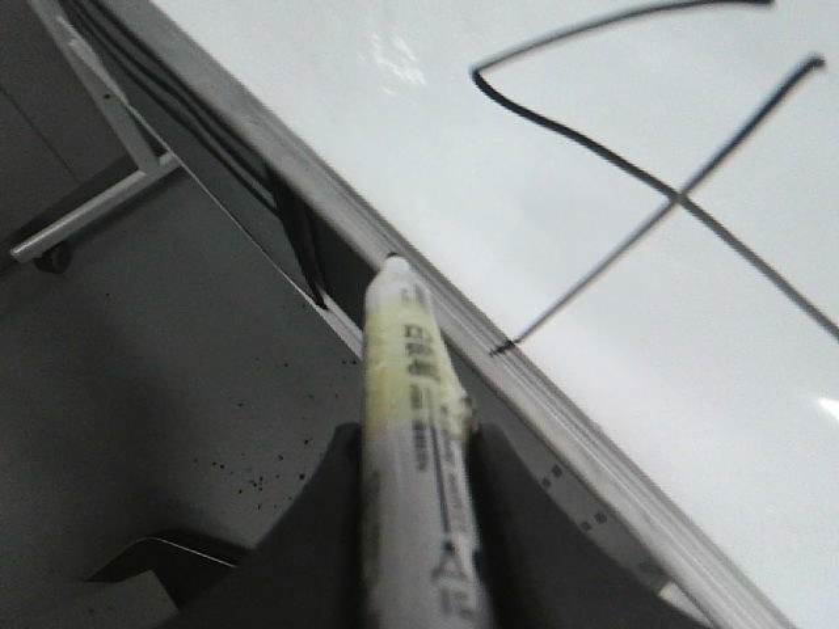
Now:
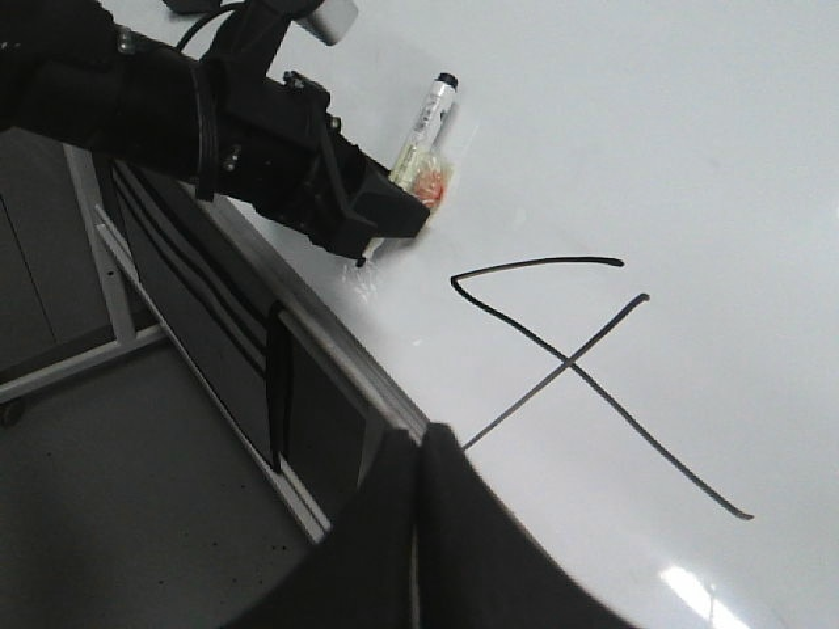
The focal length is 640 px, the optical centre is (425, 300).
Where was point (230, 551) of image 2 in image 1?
[301, 368]
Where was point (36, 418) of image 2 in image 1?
[85, 261]
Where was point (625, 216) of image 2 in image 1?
out of view
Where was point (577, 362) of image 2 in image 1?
[693, 196]
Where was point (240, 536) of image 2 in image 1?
[309, 354]
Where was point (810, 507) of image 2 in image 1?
out of view
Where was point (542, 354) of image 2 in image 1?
[631, 187]
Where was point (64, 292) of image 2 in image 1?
[68, 126]
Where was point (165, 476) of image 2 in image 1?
[225, 304]
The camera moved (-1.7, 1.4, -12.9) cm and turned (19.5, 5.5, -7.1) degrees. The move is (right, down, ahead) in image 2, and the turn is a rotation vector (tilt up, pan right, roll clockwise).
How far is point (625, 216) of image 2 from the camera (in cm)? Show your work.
Same point in image 1: out of view, so can't triangulate
Estimated depth: about 34.4 cm
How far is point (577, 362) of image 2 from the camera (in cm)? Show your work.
Same point in image 1: (693, 196)
Lens distortion: small
With the camera's turn undone = (693, 196) rotated by (-19.5, -5.5, 7.1) degrees = (623, 445)
Shift in y = 445 - 362 = 83 px
Pixels from centre = 445 - 300 = 145 px
Depth = (focal length * move down - pixels from centre * move ahead) / shift = (640 * 1.4 - 145 * (-12.9)) / 83 = (896 - (-1870.5)) / 83 = 2766.5 / 83 = 33.3 cm
